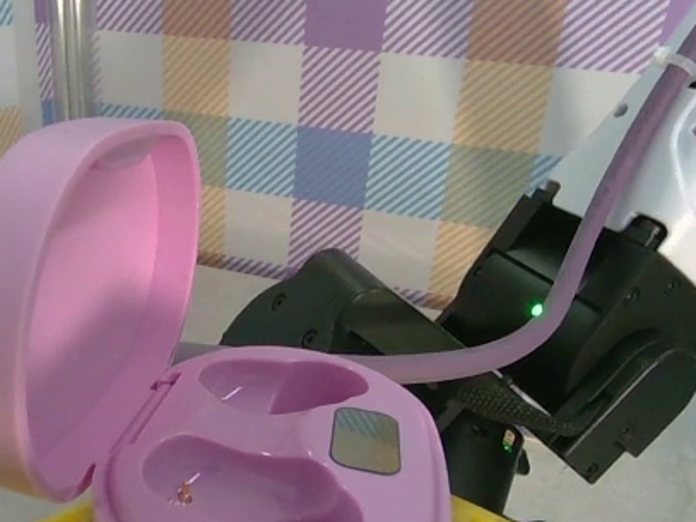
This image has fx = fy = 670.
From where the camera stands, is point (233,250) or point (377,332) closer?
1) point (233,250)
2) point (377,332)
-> 2
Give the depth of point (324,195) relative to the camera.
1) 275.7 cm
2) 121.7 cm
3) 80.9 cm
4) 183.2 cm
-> 3
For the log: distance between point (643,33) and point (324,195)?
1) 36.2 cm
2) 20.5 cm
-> 1
